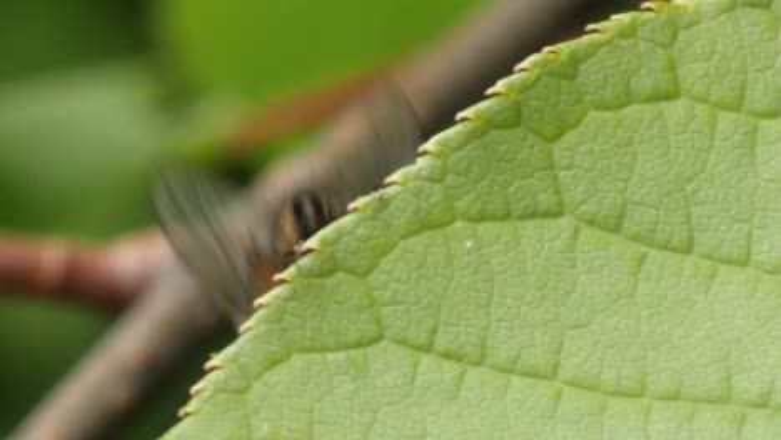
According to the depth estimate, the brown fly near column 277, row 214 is 5.7 in from the camera.
